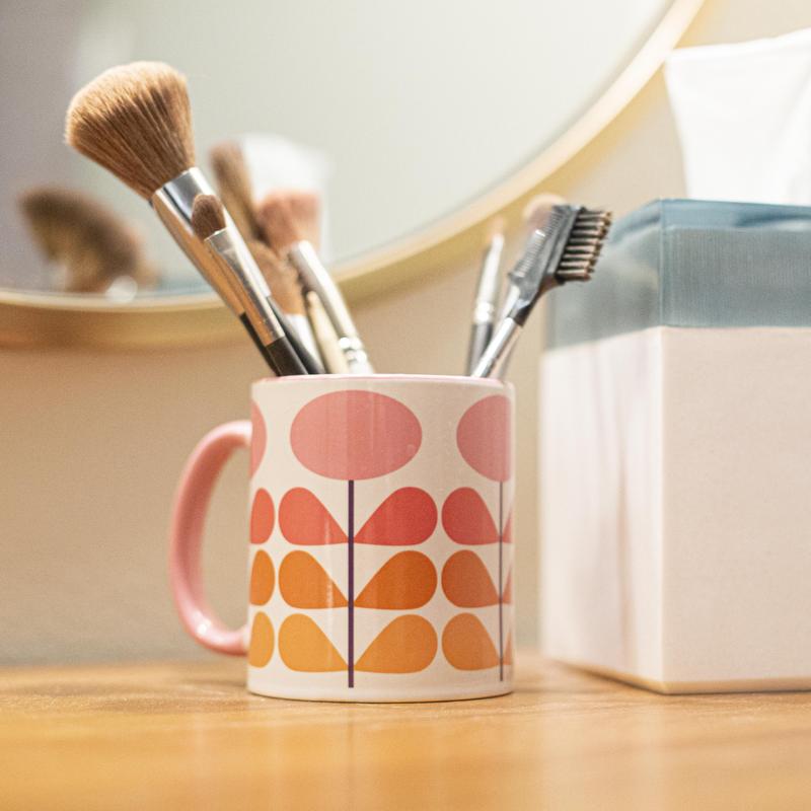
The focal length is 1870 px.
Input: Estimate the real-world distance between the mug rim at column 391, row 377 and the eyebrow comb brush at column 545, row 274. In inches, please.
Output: 2.7 in.
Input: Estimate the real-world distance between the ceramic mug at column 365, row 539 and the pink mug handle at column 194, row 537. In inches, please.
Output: 3.3 in.
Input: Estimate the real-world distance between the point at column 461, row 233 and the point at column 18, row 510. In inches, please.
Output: 7.3 in.
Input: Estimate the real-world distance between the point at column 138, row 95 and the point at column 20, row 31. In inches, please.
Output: 3.8 in.
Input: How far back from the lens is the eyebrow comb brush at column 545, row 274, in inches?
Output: 23.1 in.
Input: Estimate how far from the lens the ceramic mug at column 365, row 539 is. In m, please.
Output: 0.546 m.
